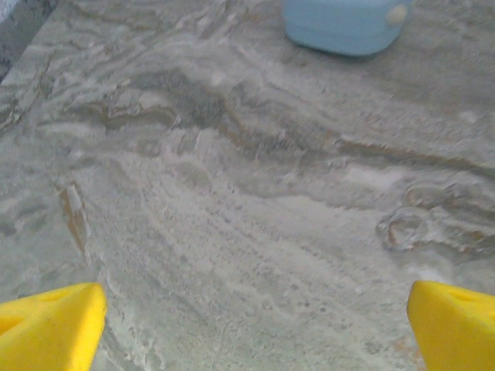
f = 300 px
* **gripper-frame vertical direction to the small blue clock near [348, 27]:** up
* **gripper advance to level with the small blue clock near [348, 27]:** 6 in
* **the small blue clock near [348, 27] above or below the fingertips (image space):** above
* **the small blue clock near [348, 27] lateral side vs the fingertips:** right
